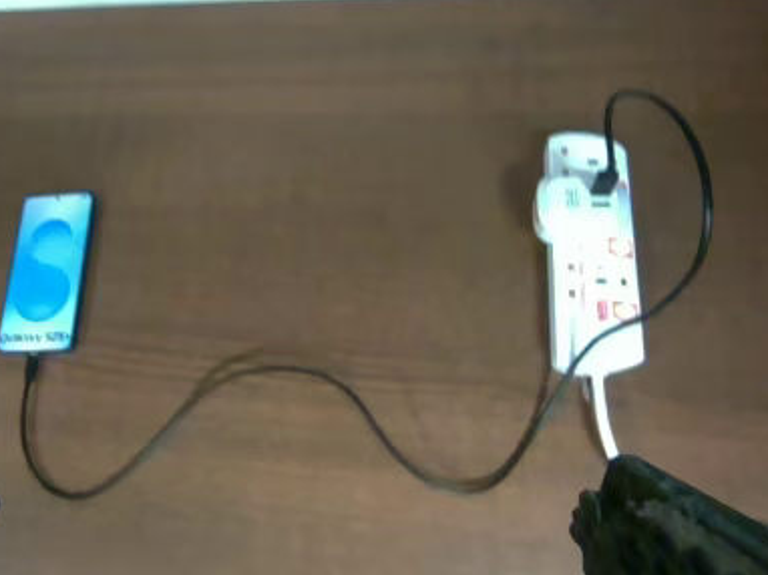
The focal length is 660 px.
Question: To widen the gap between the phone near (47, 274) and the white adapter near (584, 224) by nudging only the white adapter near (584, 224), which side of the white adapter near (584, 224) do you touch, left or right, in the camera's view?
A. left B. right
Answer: A

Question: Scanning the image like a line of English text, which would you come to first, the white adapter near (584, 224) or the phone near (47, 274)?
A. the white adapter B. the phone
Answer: B

